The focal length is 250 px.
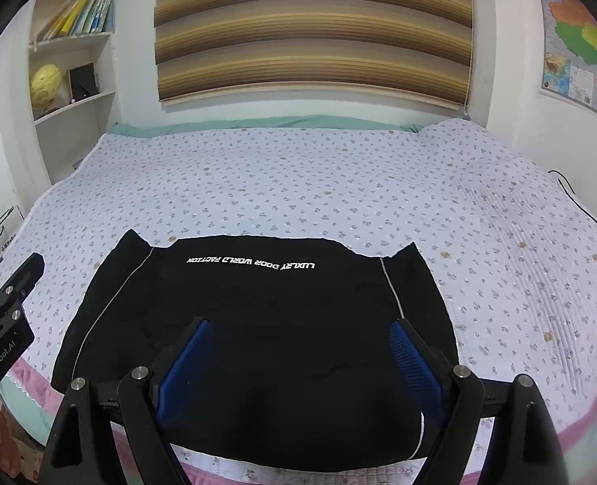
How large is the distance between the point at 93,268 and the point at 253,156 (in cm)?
61.9

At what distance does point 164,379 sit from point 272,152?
34.07 inches

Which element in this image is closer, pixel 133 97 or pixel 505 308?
pixel 505 308

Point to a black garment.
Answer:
(264, 308)

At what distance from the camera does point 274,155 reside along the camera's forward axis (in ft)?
2.71

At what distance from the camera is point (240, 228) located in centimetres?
55.8

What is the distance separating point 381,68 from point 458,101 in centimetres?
42.7

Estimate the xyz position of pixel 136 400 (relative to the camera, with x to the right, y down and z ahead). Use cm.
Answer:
(-5.2, 4.9, 5.5)

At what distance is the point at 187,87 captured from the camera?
910mm

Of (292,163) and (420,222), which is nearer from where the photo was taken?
(420,222)

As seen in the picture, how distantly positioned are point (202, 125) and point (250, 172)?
0.53 metres

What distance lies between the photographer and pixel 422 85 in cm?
88.5

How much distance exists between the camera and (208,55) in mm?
820

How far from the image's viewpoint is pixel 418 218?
56.2 cm

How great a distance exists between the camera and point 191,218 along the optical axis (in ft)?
1.92

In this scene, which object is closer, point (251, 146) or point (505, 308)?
point (505, 308)

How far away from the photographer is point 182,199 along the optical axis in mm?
644

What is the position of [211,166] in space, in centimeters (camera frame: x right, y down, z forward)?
(-29.2, -25.9, 78.2)

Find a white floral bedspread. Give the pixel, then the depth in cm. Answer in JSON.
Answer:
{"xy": [324, 186], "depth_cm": 68.1}
